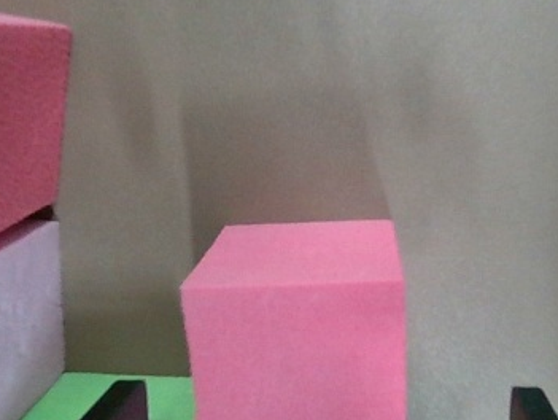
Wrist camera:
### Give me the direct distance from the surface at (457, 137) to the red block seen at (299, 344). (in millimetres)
Around 90 millimetres

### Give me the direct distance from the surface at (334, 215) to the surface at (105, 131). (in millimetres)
Around 83 millimetres

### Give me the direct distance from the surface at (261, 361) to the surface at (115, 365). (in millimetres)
Around 92 millimetres

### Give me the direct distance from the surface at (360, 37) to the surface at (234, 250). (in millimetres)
Around 81 millimetres

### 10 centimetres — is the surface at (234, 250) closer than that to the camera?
No

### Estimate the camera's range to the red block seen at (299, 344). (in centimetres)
Around 16.8 centimetres

